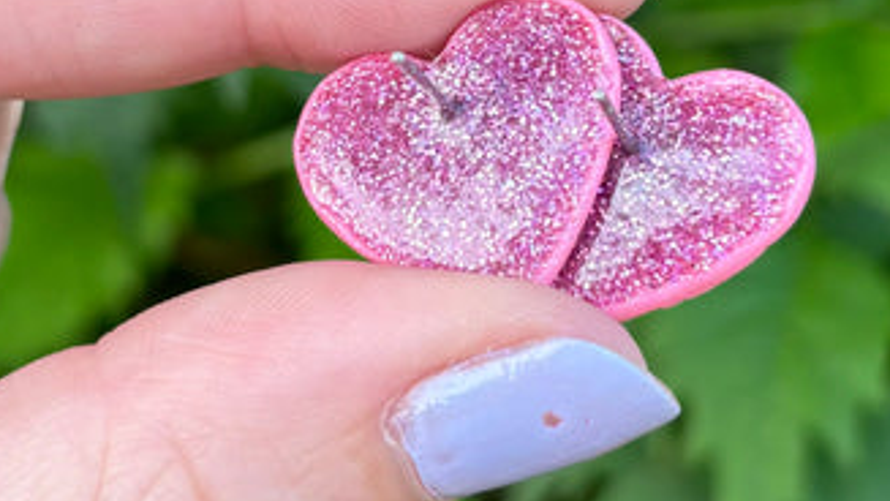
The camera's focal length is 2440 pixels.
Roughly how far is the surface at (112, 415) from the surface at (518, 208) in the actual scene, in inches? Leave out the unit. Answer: 1.2
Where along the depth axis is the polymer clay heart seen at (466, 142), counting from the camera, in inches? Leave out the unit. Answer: 6.4
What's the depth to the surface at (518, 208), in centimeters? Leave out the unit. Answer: 16.0
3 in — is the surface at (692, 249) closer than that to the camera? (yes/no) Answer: no
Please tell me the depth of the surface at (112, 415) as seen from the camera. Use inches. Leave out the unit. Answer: 6.2
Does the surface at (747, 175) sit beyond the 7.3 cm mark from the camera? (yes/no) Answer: yes
